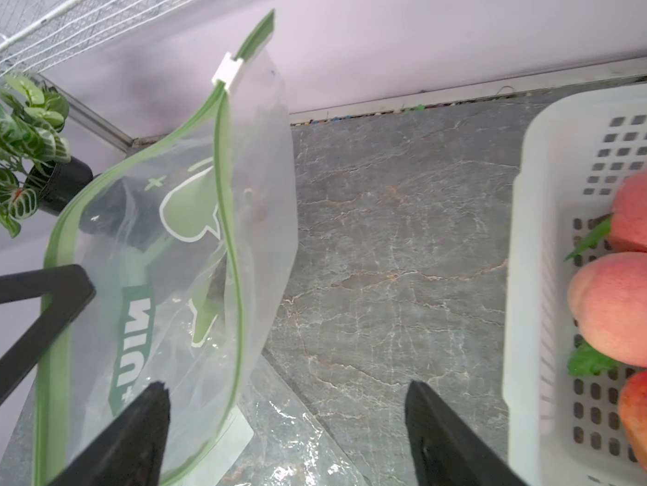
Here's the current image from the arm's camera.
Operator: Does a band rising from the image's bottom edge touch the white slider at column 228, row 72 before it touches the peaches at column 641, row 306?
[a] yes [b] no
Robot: b
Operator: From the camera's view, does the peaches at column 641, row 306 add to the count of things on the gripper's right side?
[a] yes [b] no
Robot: a
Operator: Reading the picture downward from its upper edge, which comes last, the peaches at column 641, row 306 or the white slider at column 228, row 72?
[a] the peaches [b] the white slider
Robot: a
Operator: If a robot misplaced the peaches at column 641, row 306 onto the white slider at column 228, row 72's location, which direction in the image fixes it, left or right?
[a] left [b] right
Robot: b
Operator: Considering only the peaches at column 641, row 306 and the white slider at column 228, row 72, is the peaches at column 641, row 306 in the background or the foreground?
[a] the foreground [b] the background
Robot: b
